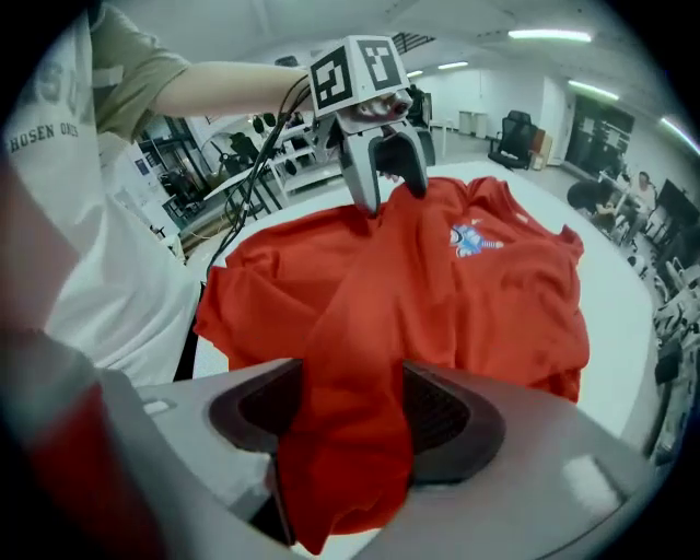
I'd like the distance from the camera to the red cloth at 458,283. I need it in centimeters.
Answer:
14.6 centimeters.
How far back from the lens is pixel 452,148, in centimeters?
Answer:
292.3 centimeters.
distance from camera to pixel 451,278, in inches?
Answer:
6.0 inches.
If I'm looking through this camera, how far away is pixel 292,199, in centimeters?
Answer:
256.2 centimeters.
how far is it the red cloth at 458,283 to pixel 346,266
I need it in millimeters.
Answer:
123 millimeters.
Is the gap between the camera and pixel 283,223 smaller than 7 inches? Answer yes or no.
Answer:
No.
